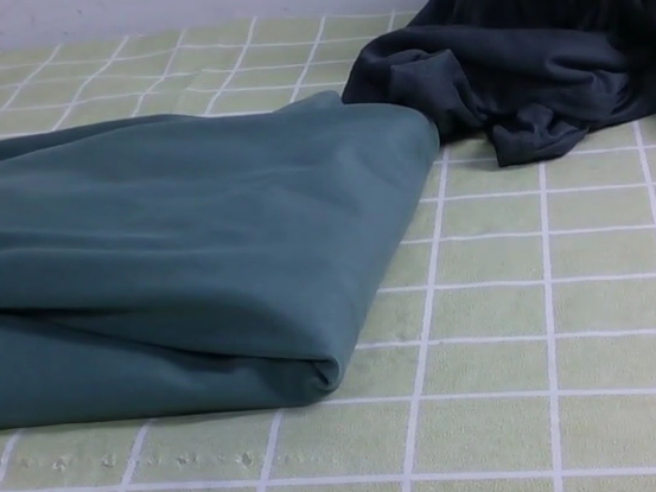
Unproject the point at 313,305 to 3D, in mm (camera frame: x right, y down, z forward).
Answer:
(-5, 21, 376)

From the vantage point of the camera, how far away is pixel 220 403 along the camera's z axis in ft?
1.258

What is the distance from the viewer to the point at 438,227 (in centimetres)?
47.9

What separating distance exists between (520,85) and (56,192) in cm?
22.8

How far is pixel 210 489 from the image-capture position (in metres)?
0.350

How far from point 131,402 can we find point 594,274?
18.7cm

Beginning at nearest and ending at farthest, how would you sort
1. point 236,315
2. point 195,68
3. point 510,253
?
1. point 236,315
2. point 510,253
3. point 195,68

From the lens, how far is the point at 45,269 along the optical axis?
39.2 centimetres

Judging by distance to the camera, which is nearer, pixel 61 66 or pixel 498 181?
pixel 498 181

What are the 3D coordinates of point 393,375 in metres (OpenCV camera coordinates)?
(0.024, 0.047, 0.388)

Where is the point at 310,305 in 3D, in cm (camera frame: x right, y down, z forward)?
(-0.6, 2.1, 37.5)

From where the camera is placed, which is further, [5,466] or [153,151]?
[153,151]

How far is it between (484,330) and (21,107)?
414 mm

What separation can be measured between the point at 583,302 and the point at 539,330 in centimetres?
2.3

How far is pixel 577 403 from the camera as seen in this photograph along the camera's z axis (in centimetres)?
35.6

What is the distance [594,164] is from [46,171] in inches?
9.92

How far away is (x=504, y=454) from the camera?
34.1 cm

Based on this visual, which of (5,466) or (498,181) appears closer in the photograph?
(5,466)

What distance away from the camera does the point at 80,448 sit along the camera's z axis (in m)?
0.382

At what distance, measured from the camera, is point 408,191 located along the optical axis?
1.567 ft

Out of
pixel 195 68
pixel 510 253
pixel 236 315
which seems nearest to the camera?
pixel 236 315

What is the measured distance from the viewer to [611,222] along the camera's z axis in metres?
0.457

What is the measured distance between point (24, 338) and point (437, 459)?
0.514 feet
